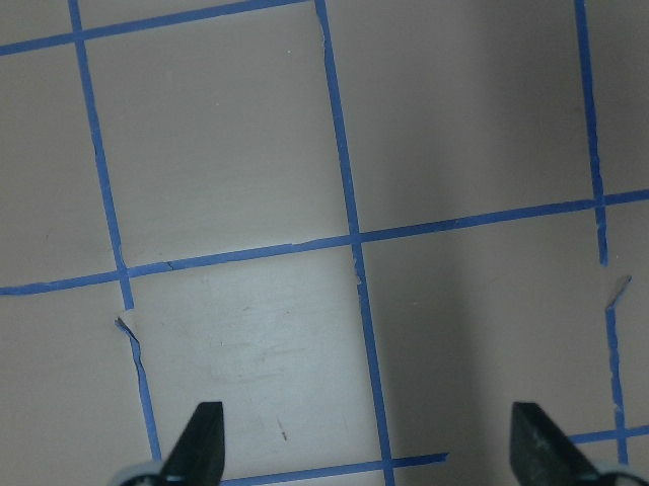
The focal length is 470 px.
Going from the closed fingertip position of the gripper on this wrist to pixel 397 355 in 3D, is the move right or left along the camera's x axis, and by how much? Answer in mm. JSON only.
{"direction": "right", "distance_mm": 58}

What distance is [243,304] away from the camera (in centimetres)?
48.0

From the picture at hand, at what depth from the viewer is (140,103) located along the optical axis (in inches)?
18.28

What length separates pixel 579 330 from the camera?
472mm

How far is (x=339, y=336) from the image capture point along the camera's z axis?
1.576 feet

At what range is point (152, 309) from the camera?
0.483 meters

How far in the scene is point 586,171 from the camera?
458mm

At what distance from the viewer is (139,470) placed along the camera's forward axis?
50.0 cm

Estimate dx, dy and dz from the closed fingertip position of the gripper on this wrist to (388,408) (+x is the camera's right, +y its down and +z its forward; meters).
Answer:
(0.050, 0.114, 0.325)

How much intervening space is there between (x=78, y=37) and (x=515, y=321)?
0.518 metres

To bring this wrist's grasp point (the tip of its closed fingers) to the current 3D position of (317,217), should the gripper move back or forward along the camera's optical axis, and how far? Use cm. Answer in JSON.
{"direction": "forward", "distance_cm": 30.9}

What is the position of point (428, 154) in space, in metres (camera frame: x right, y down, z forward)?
(0.098, -0.086, 0.461)

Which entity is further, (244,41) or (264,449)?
(264,449)

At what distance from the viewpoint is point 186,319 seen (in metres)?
0.483

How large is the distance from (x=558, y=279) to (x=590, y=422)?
0.506 feet

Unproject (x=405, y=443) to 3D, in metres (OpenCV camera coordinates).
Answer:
(0.079, 0.211, 0.489)

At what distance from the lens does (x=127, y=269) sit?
1.576ft

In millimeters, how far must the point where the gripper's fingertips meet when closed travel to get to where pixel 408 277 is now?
320

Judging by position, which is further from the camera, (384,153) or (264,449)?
(264,449)

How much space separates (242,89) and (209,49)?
0.050m

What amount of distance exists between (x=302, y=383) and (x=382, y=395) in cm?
8.4

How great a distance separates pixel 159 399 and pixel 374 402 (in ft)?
0.739

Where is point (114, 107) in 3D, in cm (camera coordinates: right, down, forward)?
(-21.3, -13.4, 46.5)

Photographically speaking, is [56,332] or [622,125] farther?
[56,332]

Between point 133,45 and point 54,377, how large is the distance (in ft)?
1.155
